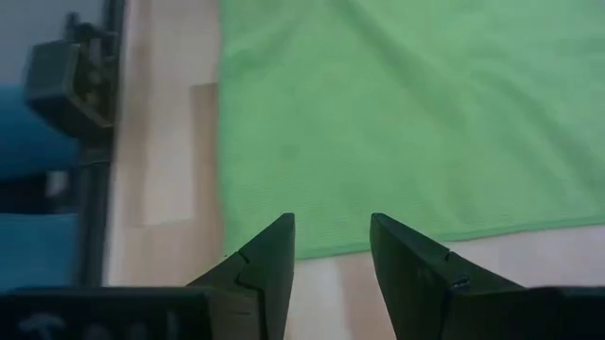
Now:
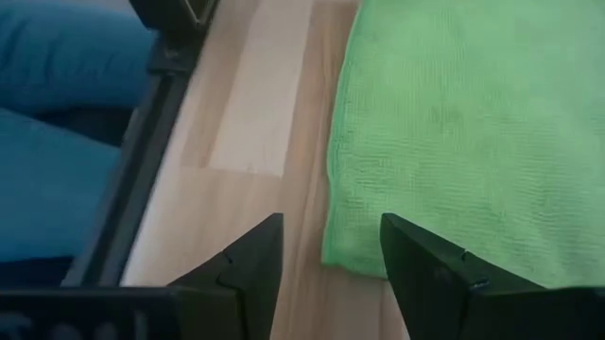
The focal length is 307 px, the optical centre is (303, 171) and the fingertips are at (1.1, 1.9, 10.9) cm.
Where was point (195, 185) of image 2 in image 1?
[137, 240]
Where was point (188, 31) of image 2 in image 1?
[101, 134]
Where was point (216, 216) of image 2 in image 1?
[157, 257]
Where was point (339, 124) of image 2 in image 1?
[225, 174]
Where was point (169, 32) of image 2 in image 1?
[87, 137]
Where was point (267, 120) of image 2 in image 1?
[177, 184]
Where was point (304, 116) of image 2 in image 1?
[201, 175]
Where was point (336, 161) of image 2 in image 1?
[226, 200]
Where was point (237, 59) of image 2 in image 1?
[143, 143]
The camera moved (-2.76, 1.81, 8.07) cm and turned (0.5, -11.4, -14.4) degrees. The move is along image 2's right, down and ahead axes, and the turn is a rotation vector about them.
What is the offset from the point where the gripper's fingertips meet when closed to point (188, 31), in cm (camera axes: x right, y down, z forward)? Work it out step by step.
Same point in image 1: (101, 134)
Lens distortion: small
Without the rotation = (101, 134) rotated by (-0.5, 11.4, 14.4) degrees = (192, 103)
Shift in y = 103 - 31 = 72 px
Pixels from centre = 103 - 171 = -68 px
Depth = (focal length × move down - pixels from centre × move ahead) / shift = (307 × 1.81 - (-68) × 8.07) / 72 = (555.67 - (-548.76)) / 72 = 1104.43 / 72 = 15.3 cm
Right of the camera = (x - centre x) × depth / focal length = (188 - 303) × 15.3 / 307 = -5.7 cm
Down from the camera = (y - centre y) × depth / focal length = (31 - 171) × 15.3 / 307 = -7.0 cm
From the fingertips = (right, down, depth) - fingertips = (-5.7, -7.0, 15.3) - (1.1, 1.9, 10.9) = (-6.8, -8.9, 4.4) cm
Between the fingers? no
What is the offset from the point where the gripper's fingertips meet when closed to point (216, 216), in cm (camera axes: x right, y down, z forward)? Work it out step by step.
Same point in image 1: (157, 257)
Lens distortion: small
Without the rotation = (157, 257) rotated by (-0.5, 11.4, 14.4) degrees = (210, 224)
Shift in y = 224 - 216 = 8 px, too small to triangulate
Estimated depth ≈ 13.0 cm
Right of the camera = (x - centre x) × depth / focal length = (216 - 303) × 13.0 / 307 = -3.7 cm
Down from the camera = (y - centre y) × depth / focal length = (216 - 171) × 13.0 / 307 = 1.9 cm
From the fingertips = (right, down, depth) - fingertips = (-3.7, 1.9, 13.0) - (1.1, 1.9, 10.9) = (-4.8, 0.0, 2.1) cm
Between the fingers? no
